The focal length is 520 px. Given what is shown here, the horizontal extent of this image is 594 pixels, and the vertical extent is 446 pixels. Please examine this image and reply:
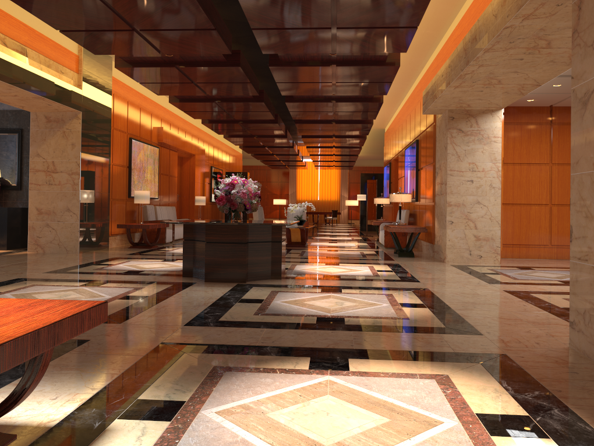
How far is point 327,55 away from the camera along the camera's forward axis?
26.6 feet

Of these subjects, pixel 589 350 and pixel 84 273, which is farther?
pixel 84 273

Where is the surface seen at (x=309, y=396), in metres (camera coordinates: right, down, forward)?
(0.06, 0.86, 2.59)

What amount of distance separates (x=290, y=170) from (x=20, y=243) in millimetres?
23961

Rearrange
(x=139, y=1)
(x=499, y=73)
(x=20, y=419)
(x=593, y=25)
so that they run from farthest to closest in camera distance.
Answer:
(x=499, y=73)
(x=139, y=1)
(x=593, y=25)
(x=20, y=419)

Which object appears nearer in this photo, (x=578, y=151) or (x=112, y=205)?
(x=578, y=151)

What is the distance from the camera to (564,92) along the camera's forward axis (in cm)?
859

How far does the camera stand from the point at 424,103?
31.1 ft

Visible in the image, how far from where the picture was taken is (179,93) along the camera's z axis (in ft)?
34.9

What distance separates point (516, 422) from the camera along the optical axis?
91.1 inches

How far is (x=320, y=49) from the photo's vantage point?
24.7ft

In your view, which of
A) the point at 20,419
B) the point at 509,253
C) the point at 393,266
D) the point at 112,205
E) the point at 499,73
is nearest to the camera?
the point at 20,419

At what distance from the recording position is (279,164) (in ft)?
89.8

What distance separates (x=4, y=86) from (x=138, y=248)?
4.52 m

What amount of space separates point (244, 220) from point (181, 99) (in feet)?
17.4

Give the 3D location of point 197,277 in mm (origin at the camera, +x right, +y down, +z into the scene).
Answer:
(-1292, 703, 6748)

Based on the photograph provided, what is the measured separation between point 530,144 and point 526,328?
7002 mm

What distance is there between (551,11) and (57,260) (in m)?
7.89

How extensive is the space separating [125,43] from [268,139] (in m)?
10.4

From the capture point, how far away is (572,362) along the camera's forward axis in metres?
3.24

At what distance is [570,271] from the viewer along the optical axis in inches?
141

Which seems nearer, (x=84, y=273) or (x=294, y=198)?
(x=84, y=273)

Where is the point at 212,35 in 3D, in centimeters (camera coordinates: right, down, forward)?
(-116, -257, 699)
